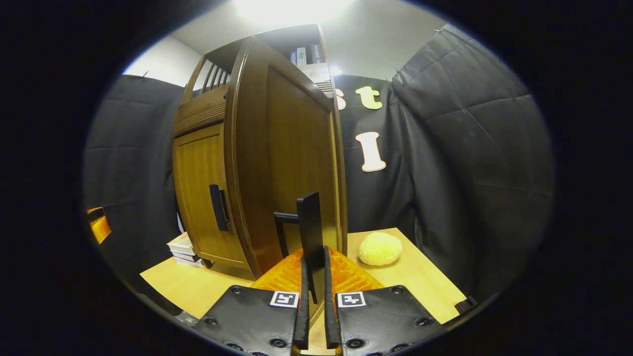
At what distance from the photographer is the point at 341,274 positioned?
0.088m

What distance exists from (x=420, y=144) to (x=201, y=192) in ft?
3.814

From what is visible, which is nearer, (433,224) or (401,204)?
(433,224)

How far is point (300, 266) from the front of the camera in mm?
99

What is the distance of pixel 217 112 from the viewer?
13.90 inches

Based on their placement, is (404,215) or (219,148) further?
(404,215)

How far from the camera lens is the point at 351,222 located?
3.851 ft

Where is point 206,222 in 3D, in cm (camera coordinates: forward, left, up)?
(39.6, 34.8, -14.6)

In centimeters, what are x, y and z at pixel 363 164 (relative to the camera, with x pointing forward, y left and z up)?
(112.0, -32.8, 13.8)

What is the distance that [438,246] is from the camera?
0.660 m

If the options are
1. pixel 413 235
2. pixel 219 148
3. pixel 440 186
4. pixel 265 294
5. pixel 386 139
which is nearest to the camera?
pixel 265 294

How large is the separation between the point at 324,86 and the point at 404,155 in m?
0.983

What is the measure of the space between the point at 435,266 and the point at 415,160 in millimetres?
764

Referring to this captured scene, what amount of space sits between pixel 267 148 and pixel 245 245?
0.108m

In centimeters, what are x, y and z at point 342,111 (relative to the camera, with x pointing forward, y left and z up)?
(110.5, -19.1, 60.4)

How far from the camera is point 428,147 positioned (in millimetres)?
784

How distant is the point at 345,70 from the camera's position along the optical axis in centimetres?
116.5

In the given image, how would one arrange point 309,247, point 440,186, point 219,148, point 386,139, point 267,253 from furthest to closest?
point 386,139, point 440,186, point 219,148, point 267,253, point 309,247

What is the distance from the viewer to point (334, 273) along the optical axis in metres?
0.090

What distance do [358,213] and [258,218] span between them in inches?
43.98

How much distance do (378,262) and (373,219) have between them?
27.31 inches

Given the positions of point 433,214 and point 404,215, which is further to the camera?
point 404,215

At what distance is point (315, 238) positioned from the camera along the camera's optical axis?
120mm
